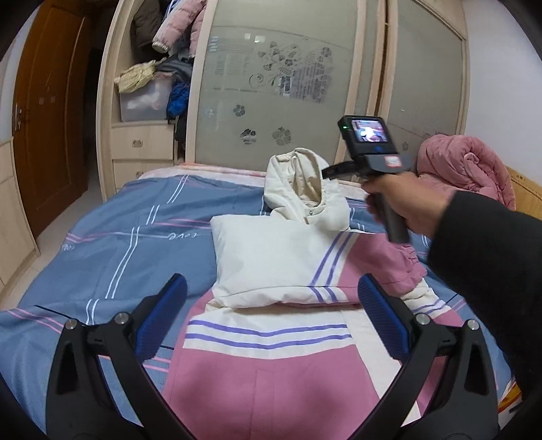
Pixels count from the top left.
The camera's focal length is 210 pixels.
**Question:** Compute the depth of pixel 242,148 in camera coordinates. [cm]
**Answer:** Estimated at 99.3 centimetres.

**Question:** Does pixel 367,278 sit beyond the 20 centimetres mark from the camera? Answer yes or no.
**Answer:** No.

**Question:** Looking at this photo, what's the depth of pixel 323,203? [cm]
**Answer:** Roughly 54.4 centimetres.

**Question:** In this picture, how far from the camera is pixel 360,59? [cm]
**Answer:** Looks like 78.2 centimetres.

